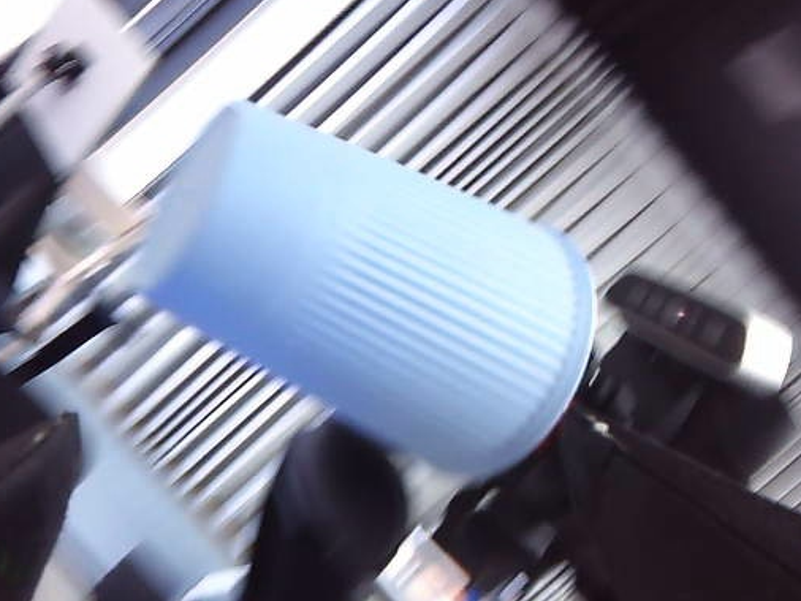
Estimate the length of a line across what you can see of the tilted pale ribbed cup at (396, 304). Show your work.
Actual size ≈ 13.0 cm
Edges: (158, 198), (577, 386)
Size in pixels = sqrt((577 - 158)^2 + (386 - 198)^2) = 459 px
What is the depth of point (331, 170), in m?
0.190
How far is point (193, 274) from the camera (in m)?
0.186
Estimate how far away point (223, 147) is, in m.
0.194
